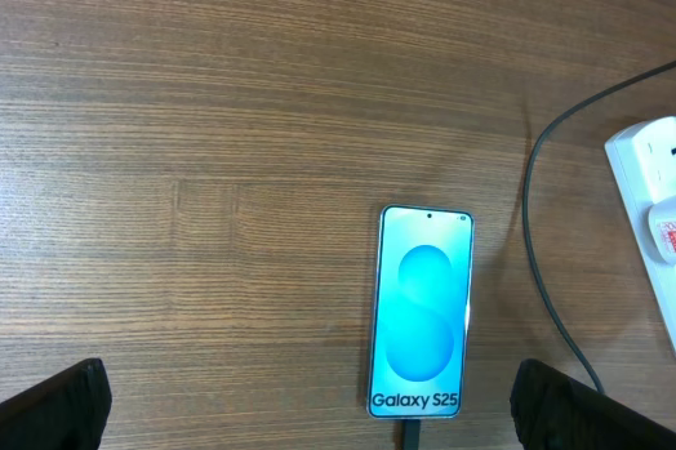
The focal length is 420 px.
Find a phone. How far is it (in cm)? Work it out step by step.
Position in the image: (425, 236)
Opposite edges: (413, 416), (428, 209)
Apparent span = √((428 − 413)² + (416 − 209)²) = 208 px
Physical span ≈ 14.4 cm
Distance = focal length × physical span / apparent span = 420 × 14.4 / 208 = 29.1 cm
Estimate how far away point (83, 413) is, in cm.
8.4
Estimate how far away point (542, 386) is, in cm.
8.4
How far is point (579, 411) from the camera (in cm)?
7.2
